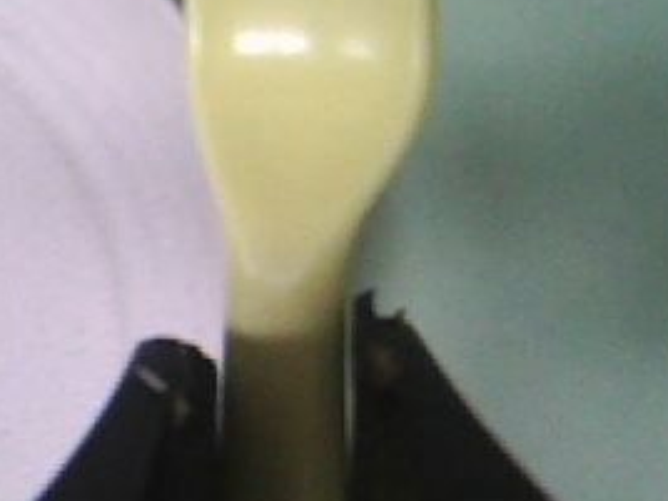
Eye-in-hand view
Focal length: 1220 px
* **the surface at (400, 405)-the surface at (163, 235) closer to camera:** surface at (400, 405)
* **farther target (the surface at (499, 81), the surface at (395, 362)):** surface at (499, 81)
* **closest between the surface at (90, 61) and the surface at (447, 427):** surface at (447, 427)
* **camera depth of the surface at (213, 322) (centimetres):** 23.4
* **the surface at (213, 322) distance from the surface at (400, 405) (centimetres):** 13.8
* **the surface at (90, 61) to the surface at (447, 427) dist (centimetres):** 15.5
